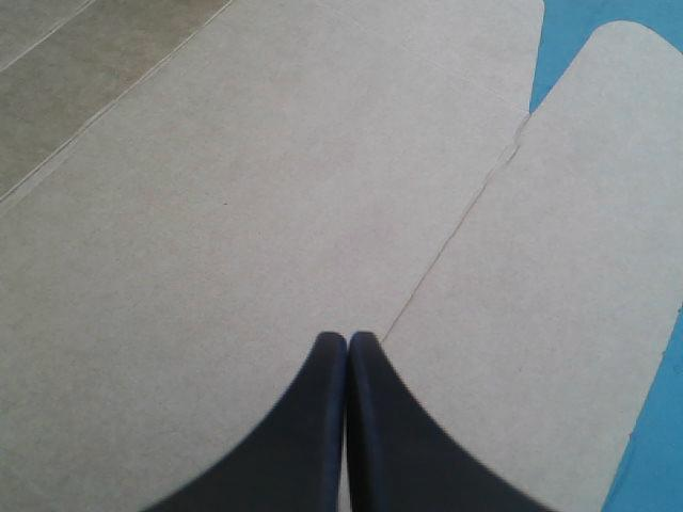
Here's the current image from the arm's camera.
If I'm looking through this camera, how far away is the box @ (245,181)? 10.4 in, roughly.
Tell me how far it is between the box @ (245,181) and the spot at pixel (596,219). Straight line: 6.7 in.
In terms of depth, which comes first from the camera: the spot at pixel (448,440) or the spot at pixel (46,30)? The spot at pixel (448,440) is closest.
